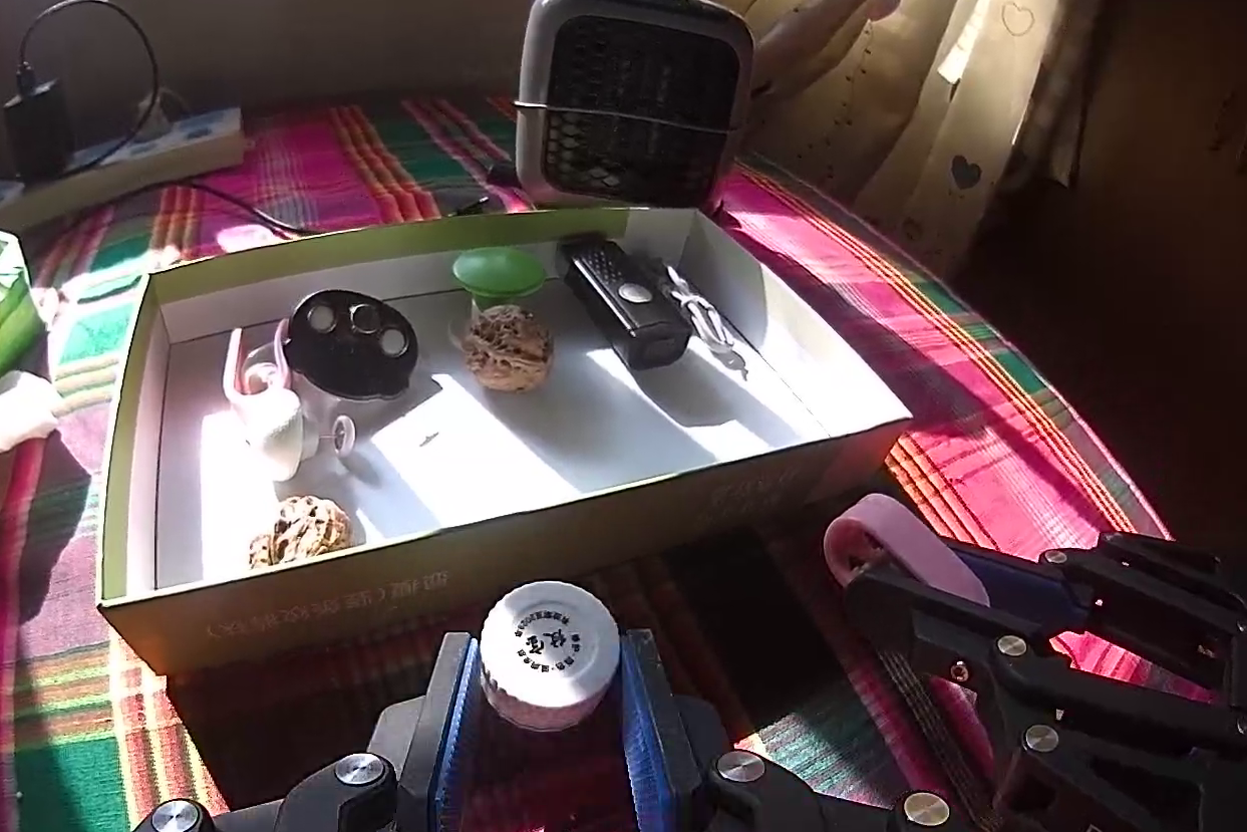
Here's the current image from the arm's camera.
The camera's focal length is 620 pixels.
From the camera's view, would pushing the power strip at (208, 142) on its right side make it slide toward the wrinkled brown nut at (504, 345)?
Answer:
no
Would the power strip at (208, 142) need a longer hook than the wrinkled brown nut at (504, 345) to pull it in to the camera?
Answer:
yes
If a wiper moved leftward across the whole photo, which would it pass later, the power strip at (208, 142) or the wrinkled brown nut at (504, 345)?
Answer:
the power strip
